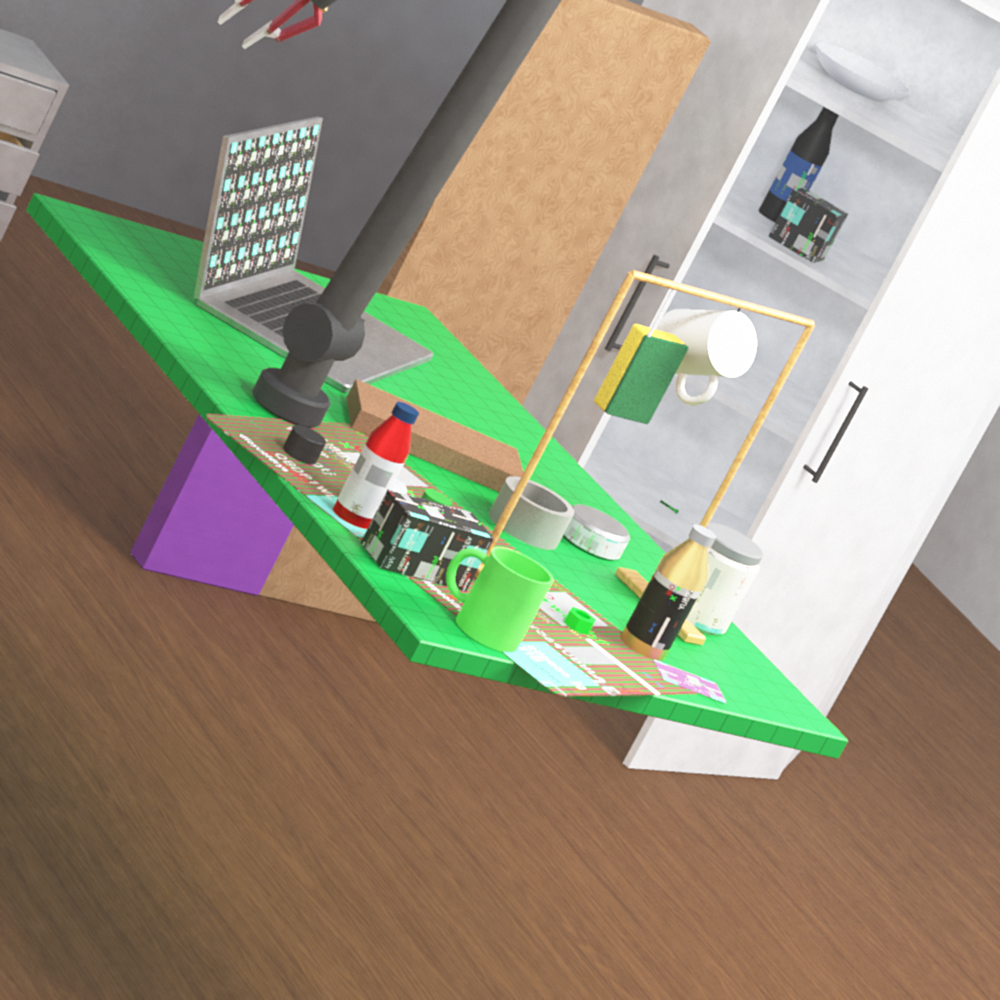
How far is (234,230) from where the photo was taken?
18.164ft

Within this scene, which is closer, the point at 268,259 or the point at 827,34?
the point at 268,259

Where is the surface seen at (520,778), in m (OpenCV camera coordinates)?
(0.031, 0.421, 6.480)

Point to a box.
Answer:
(438,438)

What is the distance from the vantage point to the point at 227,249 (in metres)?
5.530

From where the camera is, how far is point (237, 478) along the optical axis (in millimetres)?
6518

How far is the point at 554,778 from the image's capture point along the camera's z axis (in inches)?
257.79

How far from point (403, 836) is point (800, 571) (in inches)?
38.84

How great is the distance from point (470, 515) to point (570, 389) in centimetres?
18.6

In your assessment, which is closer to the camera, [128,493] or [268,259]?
[268,259]

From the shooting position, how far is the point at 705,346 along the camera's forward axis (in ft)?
16.489

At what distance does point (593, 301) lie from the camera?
681.0 centimetres

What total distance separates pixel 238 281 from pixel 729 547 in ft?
2.657

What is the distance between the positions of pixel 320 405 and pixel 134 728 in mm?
890

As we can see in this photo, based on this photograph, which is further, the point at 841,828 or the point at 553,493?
the point at 841,828

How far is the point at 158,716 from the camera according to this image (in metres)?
6.031

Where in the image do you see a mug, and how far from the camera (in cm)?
(710,346), 502.4 cm

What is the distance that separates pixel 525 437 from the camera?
222.23 inches

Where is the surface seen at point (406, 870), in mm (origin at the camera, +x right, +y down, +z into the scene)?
(-130, 514, 5951)
